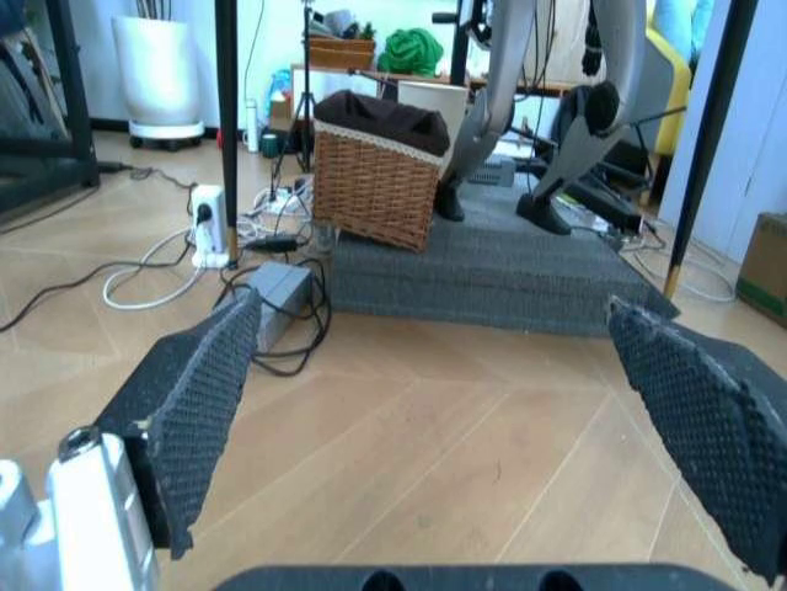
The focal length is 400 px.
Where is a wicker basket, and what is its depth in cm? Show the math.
Position in the image: (375, 184)
Edges: (315, 171), (432, 203)
Apparent size = √((432 - 315)² + (203 - 171)²) = 121 px
Actual size ≈ 28.3 cm
Distance = focal length · actual size / apparent size = 400 · 28.3 / 121 = 93.6 cm
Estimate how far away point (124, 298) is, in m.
0.956
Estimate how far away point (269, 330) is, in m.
0.842
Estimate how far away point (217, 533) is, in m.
0.523
